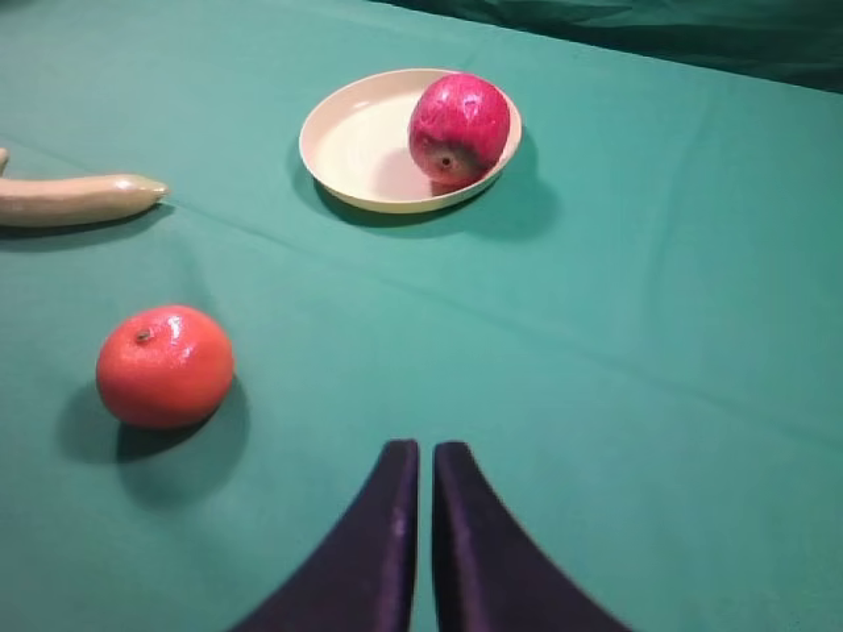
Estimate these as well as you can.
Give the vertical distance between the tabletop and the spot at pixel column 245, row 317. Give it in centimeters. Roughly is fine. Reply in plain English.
Measured up from the tabletop, the spot at pixel column 245, row 317 is at 0 cm.
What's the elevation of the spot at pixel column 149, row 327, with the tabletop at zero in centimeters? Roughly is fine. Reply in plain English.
The spot at pixel column 149, row 327 is 6 cm above the tabletop.
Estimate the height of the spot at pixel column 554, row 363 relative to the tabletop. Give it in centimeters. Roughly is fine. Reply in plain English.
Measured up from the tabletop, the spot at pixel column 554, row 363 is at 0 cm.
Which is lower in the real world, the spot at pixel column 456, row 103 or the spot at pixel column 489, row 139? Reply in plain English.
The one that's lower is the spot at pixel column 489, row 139.
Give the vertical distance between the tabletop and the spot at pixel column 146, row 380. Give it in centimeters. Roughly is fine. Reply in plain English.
Relative to the tabletop, the height of the spot at pixel column 146, row 380 is 5 cm.
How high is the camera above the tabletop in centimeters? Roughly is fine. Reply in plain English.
The camera is 34 cm above the tabletop.
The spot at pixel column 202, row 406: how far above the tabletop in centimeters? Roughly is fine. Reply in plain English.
The spot at pixel column 202, row 406 is 2 cm above the tabletop.
